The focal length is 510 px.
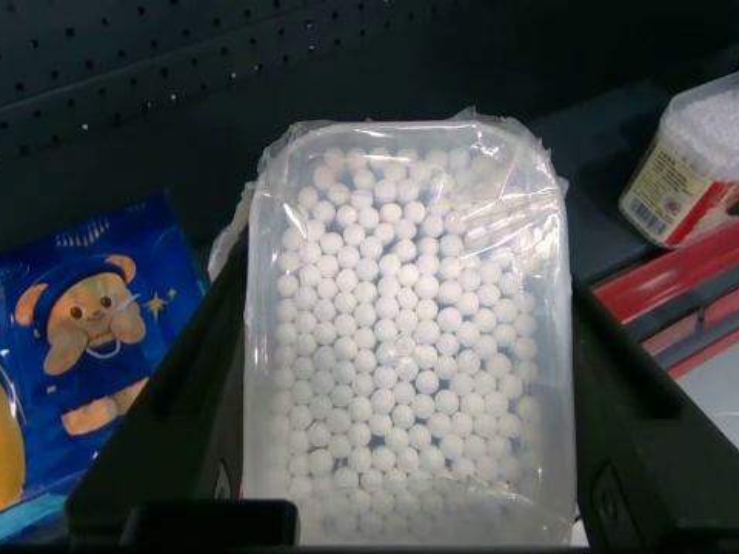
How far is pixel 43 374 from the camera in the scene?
0.247 meters

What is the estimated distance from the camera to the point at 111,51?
37.4 centimetres

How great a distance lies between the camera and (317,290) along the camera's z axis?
10.4cm

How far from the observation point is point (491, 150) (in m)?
0.110

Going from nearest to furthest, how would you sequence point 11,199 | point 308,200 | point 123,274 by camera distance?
point 308,200 < point 123,274 < point 11,199

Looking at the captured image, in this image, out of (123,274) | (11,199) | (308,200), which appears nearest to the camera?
(308,200)

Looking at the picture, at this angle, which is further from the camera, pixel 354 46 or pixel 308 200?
pixel 354 46

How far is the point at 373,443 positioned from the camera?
0.101 metres

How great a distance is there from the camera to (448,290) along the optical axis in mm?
105

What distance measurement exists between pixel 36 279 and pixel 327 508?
10.10 inches

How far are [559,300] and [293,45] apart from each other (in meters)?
0.401

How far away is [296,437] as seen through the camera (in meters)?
0.100

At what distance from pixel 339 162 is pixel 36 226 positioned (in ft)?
1.153

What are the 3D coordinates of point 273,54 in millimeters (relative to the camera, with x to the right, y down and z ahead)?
(-82, -189, 434)

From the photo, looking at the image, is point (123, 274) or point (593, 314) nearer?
point (593, 314)

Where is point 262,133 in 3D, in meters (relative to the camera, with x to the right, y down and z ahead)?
(-0.086, -0.115, 0.411)

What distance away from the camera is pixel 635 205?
356 mm

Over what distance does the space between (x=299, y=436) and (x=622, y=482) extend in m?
0.058

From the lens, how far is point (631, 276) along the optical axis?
345 millimetres

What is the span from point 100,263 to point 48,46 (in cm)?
18.5

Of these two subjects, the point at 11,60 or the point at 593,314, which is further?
the point at 11,60

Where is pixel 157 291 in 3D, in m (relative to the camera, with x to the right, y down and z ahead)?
(-0.114, 0.008, 0.271)

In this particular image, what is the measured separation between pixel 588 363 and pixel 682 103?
0.937 feet
